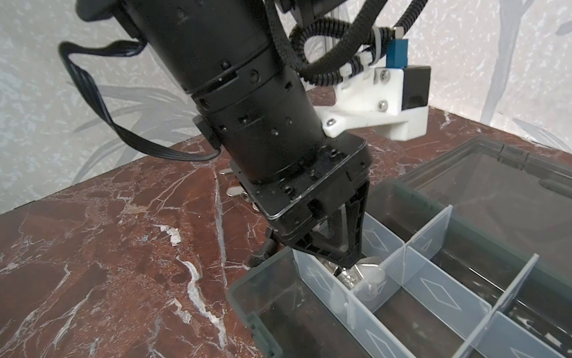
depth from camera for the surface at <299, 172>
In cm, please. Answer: About 16.5 centimetres
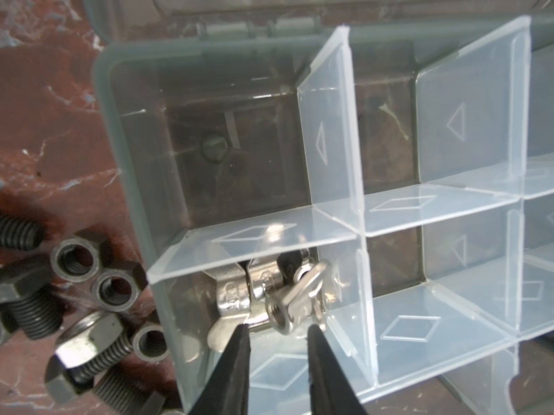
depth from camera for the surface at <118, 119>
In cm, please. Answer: About 7.4 centimetres
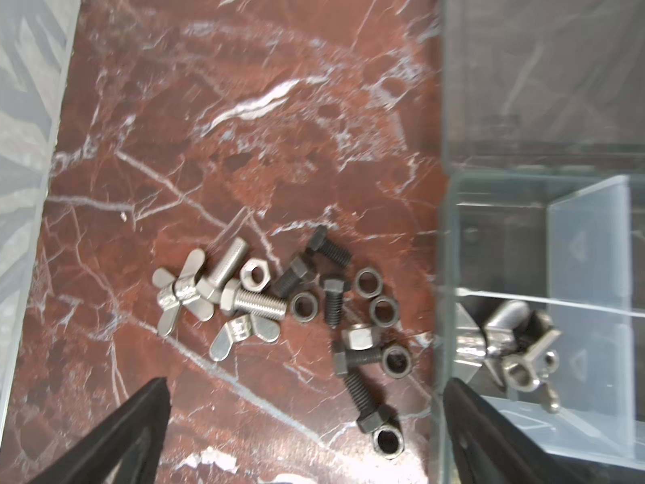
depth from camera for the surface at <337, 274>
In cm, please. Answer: About 20.9 centimetres
